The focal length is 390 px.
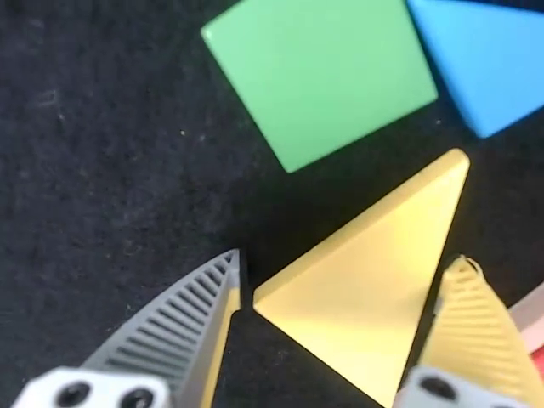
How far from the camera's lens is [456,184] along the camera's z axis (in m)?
0.092

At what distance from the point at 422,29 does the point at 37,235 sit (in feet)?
0.358

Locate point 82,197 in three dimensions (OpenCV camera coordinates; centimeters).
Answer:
(-4.8, 0.0, 10.3)

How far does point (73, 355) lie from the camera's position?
0.138 m

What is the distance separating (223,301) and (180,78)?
0.185 feet

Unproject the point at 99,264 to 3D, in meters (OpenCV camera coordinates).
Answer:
(-0.048, 0.019, 0.115)

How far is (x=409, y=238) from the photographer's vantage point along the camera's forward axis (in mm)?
100

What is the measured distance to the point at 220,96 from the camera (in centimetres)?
8.7

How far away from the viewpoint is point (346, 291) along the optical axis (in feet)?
0.361

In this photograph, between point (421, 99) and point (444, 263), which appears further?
point (444, 263)

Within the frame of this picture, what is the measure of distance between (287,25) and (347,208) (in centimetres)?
4.9

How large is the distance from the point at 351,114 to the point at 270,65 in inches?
0.74

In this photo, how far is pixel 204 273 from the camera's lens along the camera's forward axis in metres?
0.105

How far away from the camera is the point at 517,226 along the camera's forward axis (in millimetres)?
101

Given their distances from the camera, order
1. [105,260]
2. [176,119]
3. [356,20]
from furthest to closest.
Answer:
[105,260]
[176,119]
[356,20]

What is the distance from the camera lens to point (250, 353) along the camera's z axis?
13.2 centimetres

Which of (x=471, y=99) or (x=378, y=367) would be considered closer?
(x=471, y=99)

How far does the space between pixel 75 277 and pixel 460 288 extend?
110 mm

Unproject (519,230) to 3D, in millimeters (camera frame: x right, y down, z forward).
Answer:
(67, 8, 102)

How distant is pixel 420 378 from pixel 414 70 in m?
0.058

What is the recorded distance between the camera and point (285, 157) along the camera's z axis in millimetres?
84

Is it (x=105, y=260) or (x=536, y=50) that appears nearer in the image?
(x=536, y=50)

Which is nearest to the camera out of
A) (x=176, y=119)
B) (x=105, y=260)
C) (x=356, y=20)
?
(x=356, y=20)
